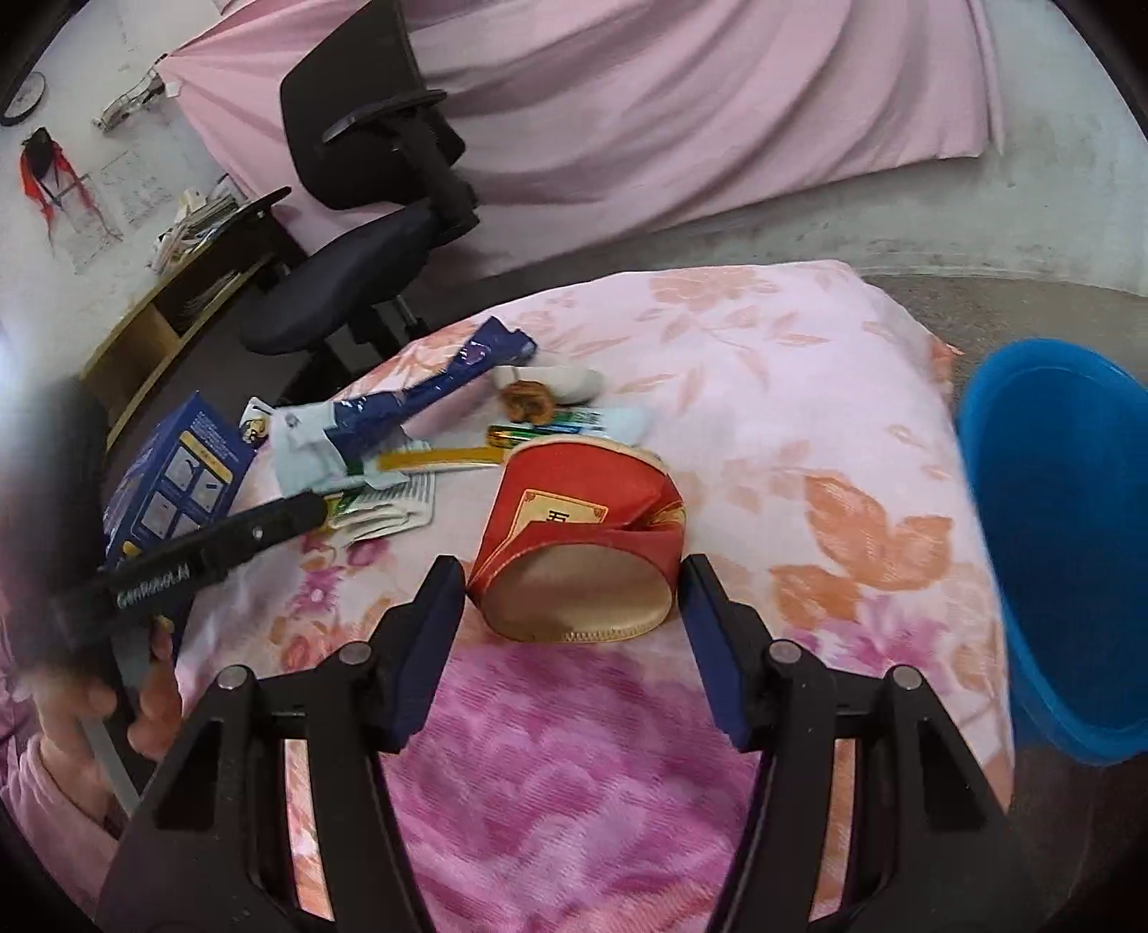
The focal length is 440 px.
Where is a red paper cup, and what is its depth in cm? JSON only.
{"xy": [581, 545], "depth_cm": 10.2}
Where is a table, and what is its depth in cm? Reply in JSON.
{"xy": [824, 401], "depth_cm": 15.1}
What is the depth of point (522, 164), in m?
0.76
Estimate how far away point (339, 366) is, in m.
1.36
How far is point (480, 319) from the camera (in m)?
0.29
